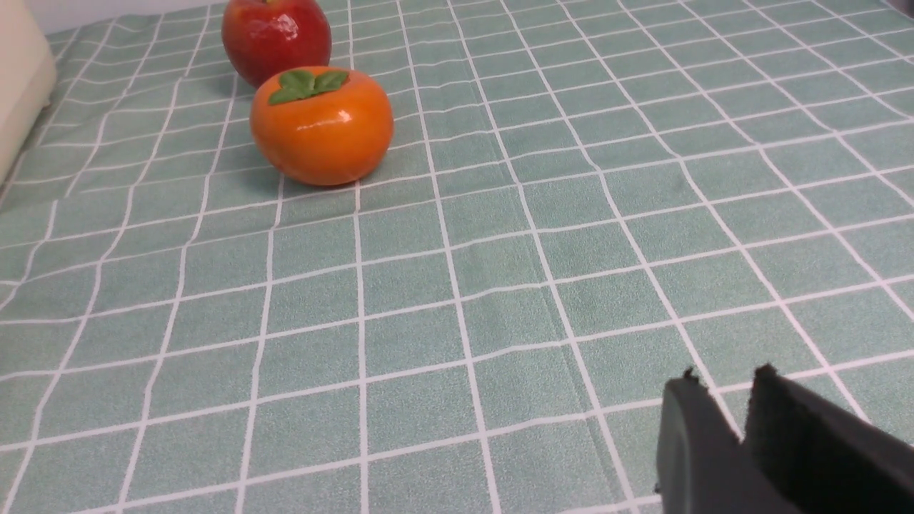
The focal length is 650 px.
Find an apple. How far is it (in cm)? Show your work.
Location: (275, 36)
Opposite edges: (223, 44), (331, 44)
Size in the image = 331 - 223 = 108 px
Real size: about 7.7 cm
Distance from the camera = focal length * real size / size in the image = 650 * 7.7 / 108 = 46.3 cm
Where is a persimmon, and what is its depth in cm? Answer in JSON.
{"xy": [321, 125], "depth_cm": 36.5}
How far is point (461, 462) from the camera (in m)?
0.25
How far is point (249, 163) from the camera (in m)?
0.45
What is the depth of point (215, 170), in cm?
44.3
